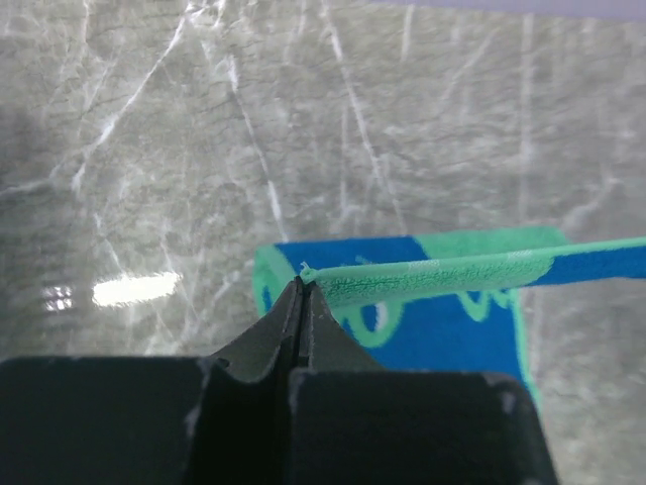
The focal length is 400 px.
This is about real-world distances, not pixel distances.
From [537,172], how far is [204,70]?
0.343 m

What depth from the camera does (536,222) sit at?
1.334 ft

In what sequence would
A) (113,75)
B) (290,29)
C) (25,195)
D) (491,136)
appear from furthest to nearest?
(491,136) → (290,29) → (113,75) → (25,195)

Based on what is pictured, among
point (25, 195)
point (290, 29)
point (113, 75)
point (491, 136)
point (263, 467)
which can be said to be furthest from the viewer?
point (491, 136)

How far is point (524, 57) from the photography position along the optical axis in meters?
0.425

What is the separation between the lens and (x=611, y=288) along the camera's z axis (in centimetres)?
42.9

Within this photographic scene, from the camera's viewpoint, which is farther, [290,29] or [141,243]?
[290,29]

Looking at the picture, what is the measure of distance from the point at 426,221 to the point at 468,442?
34.9 cm

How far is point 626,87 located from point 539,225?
0.750ft

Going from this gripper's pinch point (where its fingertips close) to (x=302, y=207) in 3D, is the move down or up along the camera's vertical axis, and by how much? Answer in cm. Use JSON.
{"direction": "up", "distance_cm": 4.9}

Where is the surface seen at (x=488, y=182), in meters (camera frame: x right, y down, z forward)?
(0.166, -0.063, 0.393)

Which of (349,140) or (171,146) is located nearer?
(171,146)

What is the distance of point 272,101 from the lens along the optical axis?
333 millimetres

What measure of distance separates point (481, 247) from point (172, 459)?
1.281 feet

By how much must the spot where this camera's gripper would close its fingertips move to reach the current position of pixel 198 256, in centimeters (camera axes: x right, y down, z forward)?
(-8.8, -0.9, 15.3)

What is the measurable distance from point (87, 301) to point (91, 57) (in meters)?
0.182

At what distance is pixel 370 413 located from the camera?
0.102ft

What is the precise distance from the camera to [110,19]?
30.0 cm

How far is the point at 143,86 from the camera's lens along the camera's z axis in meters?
0.302

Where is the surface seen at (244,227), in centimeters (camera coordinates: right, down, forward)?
(-6.1, -1.4, 31.5)

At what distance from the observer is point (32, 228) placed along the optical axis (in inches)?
10.67

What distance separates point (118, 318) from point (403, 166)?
26.8cm

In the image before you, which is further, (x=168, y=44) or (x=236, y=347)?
(x=168, y=44)

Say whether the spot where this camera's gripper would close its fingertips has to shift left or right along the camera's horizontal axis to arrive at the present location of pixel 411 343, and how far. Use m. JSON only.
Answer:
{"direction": "right", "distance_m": 0.086}

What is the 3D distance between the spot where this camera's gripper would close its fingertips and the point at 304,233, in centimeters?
18.3

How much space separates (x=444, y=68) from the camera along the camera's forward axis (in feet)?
1.281

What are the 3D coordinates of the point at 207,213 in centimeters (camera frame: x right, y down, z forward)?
(-8.9, -2.4, 30.8)
